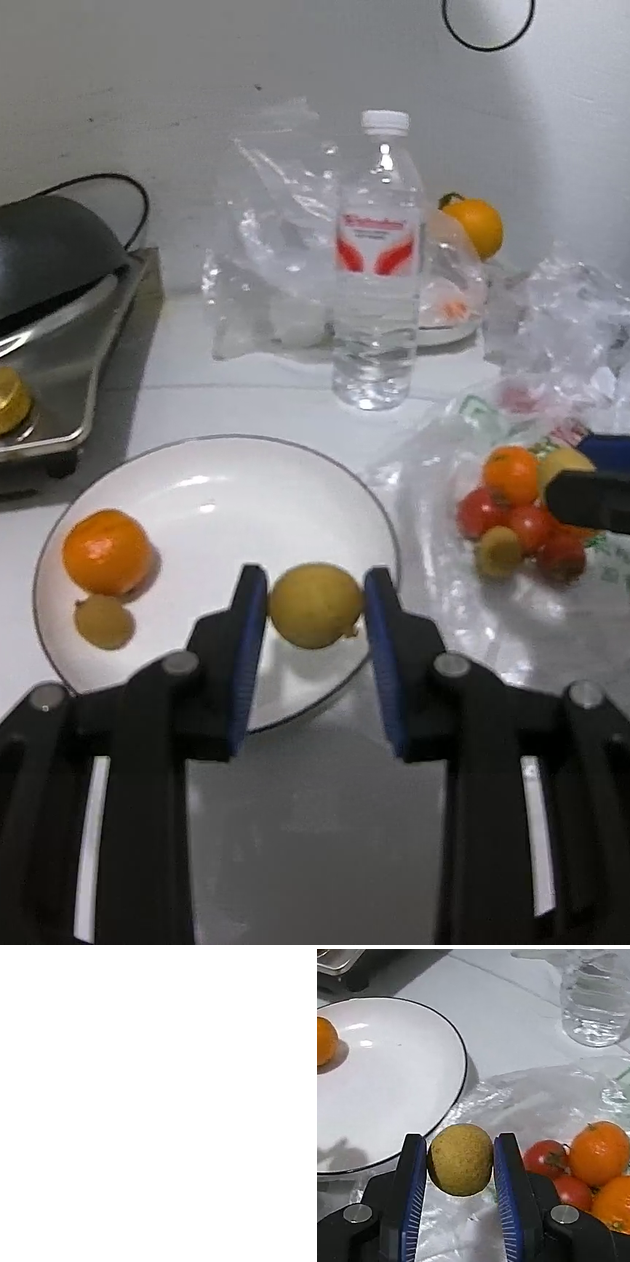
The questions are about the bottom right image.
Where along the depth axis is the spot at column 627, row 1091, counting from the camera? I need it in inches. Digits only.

9.3

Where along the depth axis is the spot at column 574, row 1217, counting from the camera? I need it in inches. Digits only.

3.2

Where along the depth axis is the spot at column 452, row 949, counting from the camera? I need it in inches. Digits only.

16.8

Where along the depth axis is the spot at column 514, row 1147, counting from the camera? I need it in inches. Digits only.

4.6

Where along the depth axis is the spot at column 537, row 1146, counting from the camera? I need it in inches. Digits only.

8.6

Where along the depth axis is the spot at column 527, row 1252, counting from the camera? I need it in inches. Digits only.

3.0

